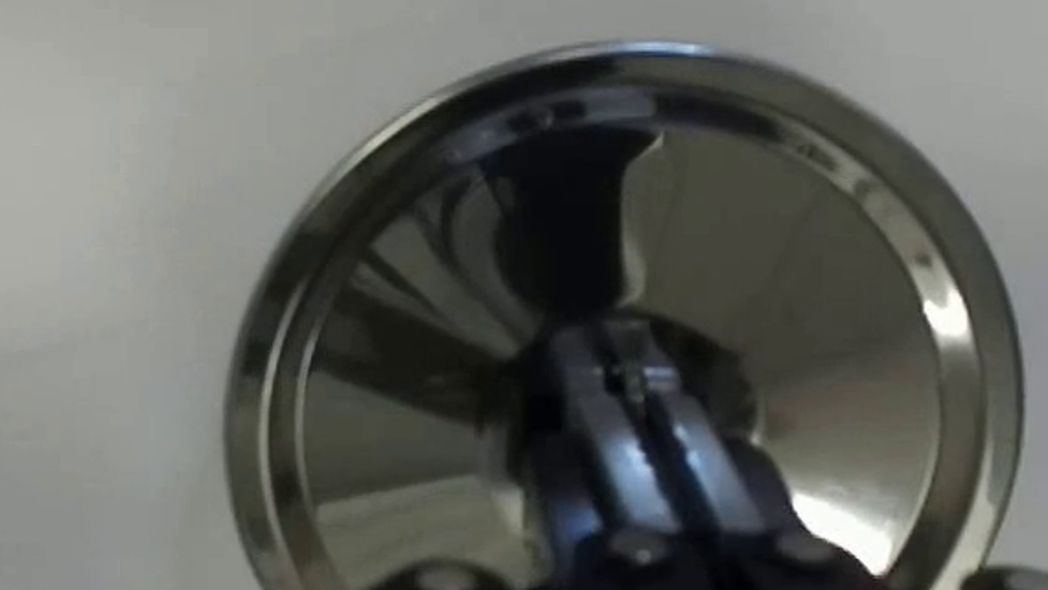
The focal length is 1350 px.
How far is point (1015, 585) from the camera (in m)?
0.12
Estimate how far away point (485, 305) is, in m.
0.18
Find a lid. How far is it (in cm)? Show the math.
Pixel: (827, 292)
Edges: (236, 347), (1011, 306)
Size in pixels = √((1011 − 236)² + (347 − 306)²) = 776 px
Actual size ≈ 10.3 cm
Depth = focal length × actual size ÷ size in pixels = 1350 × 10.3 ÷ 776 = 17.9 cm
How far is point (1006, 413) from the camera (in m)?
0.18
